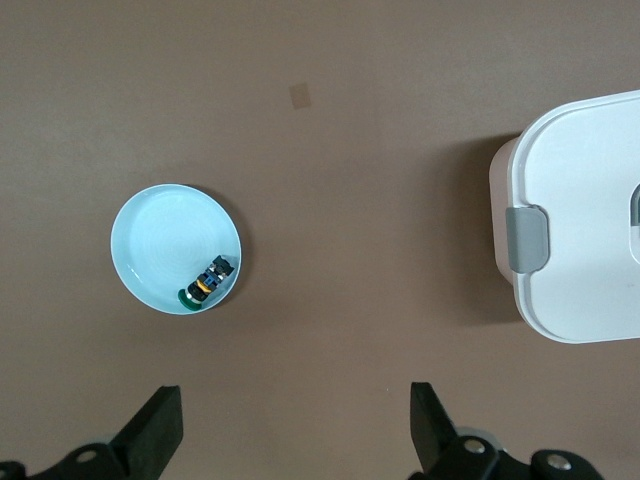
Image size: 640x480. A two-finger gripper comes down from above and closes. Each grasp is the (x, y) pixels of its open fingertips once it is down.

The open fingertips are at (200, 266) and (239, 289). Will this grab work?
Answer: Yes

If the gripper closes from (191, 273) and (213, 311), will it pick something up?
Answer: Yes

